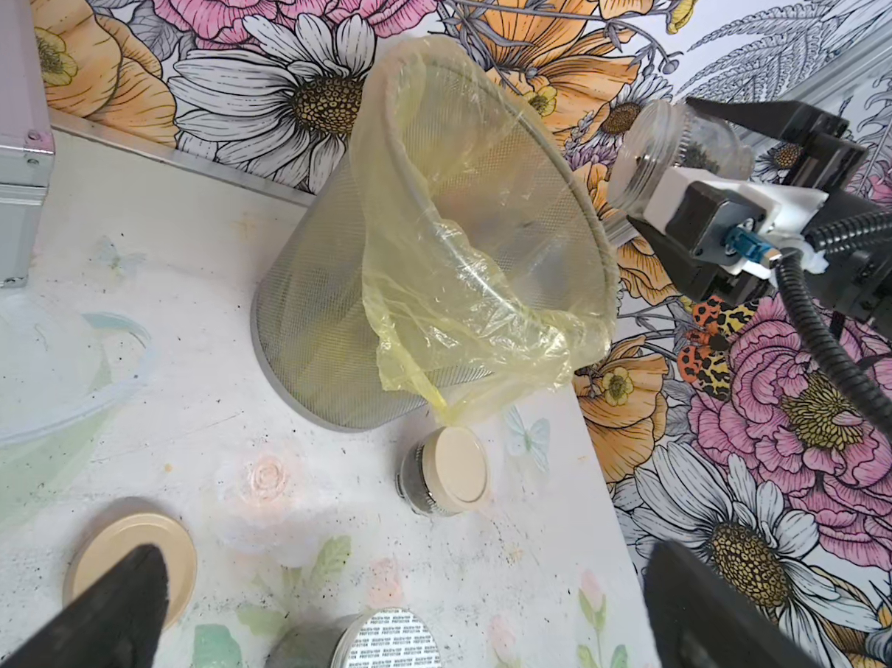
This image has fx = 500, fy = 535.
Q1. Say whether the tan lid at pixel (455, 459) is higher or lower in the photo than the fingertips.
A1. higher

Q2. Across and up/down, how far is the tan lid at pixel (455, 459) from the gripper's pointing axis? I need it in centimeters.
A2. 4.2 cm right, then 27.7 cm down

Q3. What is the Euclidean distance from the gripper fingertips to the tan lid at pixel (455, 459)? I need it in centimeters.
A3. 42.0 cm

